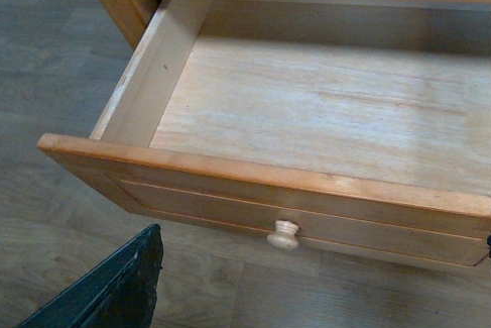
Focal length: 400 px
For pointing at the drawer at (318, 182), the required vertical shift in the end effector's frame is down.
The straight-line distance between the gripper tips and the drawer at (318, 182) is 14.4 cm.
